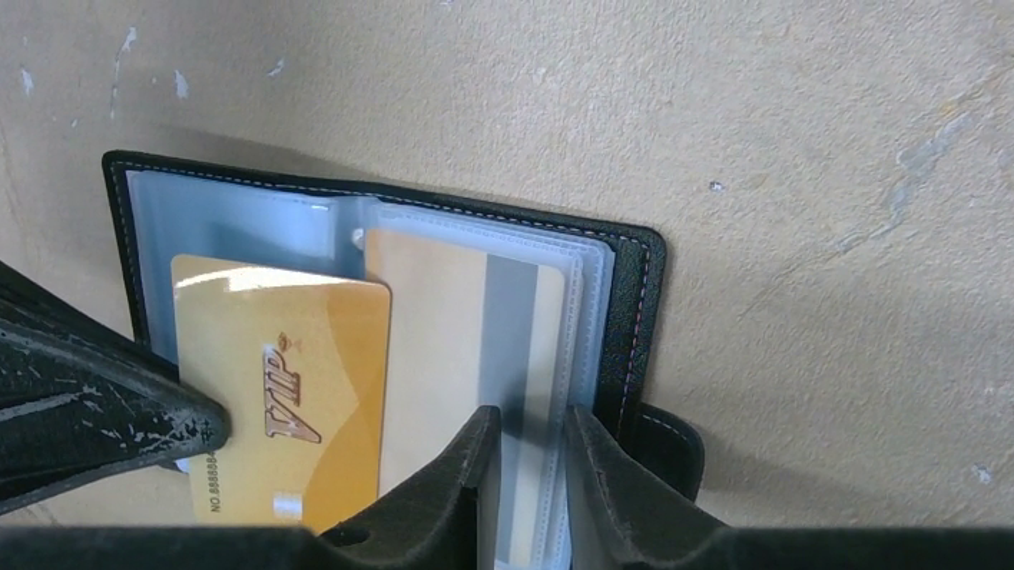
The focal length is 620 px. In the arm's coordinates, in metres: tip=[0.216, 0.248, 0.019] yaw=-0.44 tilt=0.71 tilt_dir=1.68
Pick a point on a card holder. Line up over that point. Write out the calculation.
Card holder: pixel (659, 440)
Where the gripper would land: (537, 413)
Offset right in the picture ~ 0.029 m
Offset up in the picture ~ -0.005 m
Picture right, in the arm's axes = (cos(yaw), sin(yaw)) = (cos(-0.44), sin(-0.44)) = (0.905, -0.426)
Picture up, in the arm's axes = (-sin(yaw), cos(yaw)) = (0.426, 0.905)
Move = offset right * picture right + offset up * picture up = 0.029 * (0.905, -0.426) + (-0.005) * (0.426, 0.905) = (0.024, -0.017) m
Target = tip + move = (0.216, 0.248) + (0.024, -0.017) = (0.240, 0.231) m
Distance to move = sqrt(0.024**2 + (-0.017)**2) = 0.029 m
Already lined up (within 0.02 m)? 0.029 >= 0.02, so no
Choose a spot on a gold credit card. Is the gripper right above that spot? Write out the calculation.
Gold credit card: pixel (279, 328)
Where the gripper would land: (537, 413)
Offset right in the picture ~ -0.066 m
Offset up in the picture ~ 0.018 m
Picture right, in the arm's axes = (cos(yaw), sin(yaw)) = (cos(-0.44), sin(-0.44)) = (0.905, -0.426)
Picture up, in the arm's axes = (-sin(yaw), cos(yaw)) = (0.426, 0.905)
Move = offset right * picture right + offset up * picture up = -0.066 * (0.905, -0.426) + 0.018 * (0.426, 0.905) = (-0.052, 0.044) m
Target = tip + move = (0.216, 0.248) + (-0.052, 0.044) = (0.164, 0.292) m
Distance to move = sqrt((-0.052)**2 + 0.044**2) = 0.068 m
Lined up (within 0.02 m)? 0.068 >= 0.02, so no
